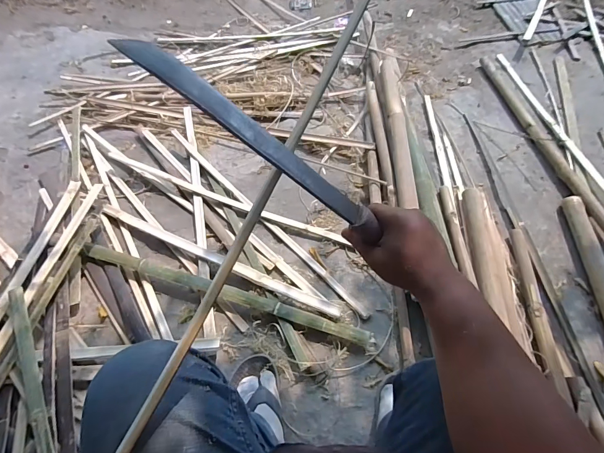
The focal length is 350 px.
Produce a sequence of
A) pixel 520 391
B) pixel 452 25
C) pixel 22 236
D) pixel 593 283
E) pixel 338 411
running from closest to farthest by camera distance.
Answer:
pixel 520 391 < pixel 338 411 < pixel 593 283 < pixel 22 236 < pixel 452 25

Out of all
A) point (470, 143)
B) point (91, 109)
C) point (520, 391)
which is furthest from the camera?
point (91, 109)

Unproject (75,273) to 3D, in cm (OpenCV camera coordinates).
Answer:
(-60.0, 12.5, 91.5)

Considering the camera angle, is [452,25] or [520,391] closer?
[520,391]

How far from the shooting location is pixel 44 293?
86.3cm

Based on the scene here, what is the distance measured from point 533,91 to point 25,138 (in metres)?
1.97

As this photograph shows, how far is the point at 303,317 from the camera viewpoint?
837mm

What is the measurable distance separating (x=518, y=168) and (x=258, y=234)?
880 mm

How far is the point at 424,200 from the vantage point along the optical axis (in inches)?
39.42

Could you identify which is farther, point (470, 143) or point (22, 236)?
point (470, 143)

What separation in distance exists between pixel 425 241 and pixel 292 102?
1076 millimetres

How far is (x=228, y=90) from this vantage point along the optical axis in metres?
1.39

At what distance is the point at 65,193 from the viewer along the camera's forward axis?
106.6 centimetres

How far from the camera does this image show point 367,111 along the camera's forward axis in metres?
1.25

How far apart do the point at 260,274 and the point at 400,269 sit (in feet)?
1.89

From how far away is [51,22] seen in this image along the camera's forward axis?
193.4cm

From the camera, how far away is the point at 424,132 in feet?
4.09

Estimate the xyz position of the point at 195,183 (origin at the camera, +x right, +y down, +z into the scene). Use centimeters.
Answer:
(-34.2, -13.8, 110.6)

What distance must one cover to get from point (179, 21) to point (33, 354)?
5.658ft

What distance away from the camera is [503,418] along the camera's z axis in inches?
12.13

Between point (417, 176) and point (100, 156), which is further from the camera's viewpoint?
point (100, 156)

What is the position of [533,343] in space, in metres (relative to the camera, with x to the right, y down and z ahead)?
(0.552, 0.278, 0.823)

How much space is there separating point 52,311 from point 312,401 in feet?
2.18
